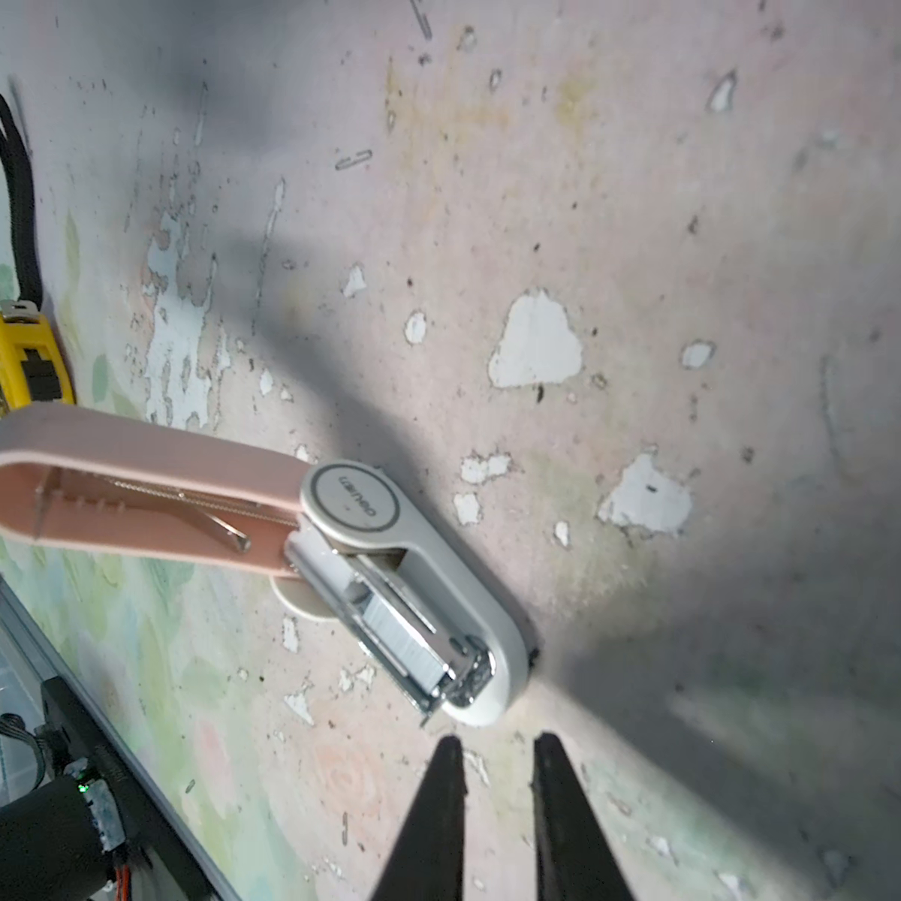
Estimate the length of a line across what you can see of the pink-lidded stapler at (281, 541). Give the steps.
Actual size: about 10.8 cm
Endpoints: (2, 420), (526, 648)
Size in pixels = sqrt((526 - 2)^2 + (648 - 420)^2) = 571 px
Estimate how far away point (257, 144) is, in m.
0.140
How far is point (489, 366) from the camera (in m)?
0.108
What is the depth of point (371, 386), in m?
0.129
